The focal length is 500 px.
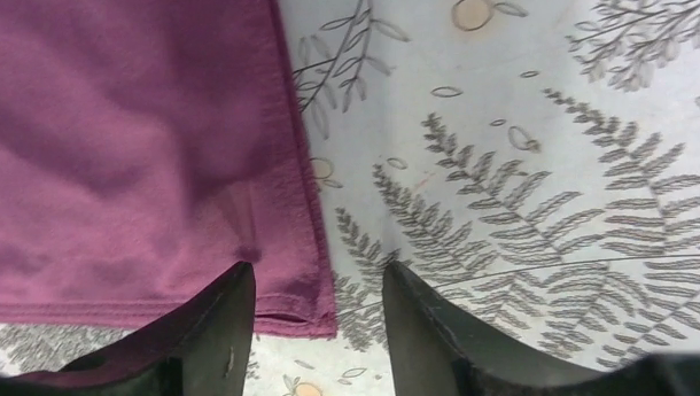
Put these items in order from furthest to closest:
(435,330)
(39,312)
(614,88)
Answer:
1. (39,312)
2. (614,88)
3. (435,330)

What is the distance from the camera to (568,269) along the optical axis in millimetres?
141

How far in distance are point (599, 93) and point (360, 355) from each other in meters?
0.108

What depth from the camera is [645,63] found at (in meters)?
0.116

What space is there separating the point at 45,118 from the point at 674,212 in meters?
0.179

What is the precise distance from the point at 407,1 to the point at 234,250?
0.292 feet

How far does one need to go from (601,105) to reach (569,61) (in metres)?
0.013

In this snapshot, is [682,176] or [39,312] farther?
[39,312]

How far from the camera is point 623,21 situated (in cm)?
11.3

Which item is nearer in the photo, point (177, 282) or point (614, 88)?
point (614, 88)

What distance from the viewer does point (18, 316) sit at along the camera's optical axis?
0.628 ft

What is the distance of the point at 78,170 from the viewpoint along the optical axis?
6.06 inches

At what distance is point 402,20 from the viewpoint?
12.0cm

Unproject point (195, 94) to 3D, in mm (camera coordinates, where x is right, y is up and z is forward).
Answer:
(-43, 29, 136)

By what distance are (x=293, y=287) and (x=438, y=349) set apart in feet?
0.275

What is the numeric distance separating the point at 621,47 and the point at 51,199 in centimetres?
17.1

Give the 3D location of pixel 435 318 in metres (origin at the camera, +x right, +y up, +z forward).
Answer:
(0.017, -0.024, 0.098)

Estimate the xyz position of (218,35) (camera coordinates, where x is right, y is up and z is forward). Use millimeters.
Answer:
(-34, 42, 128)

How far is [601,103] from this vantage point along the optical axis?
0.397 ft

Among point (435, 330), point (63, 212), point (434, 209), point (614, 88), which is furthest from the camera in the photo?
point (63, 212)

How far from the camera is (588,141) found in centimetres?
12.5

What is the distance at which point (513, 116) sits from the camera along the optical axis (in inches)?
4.95
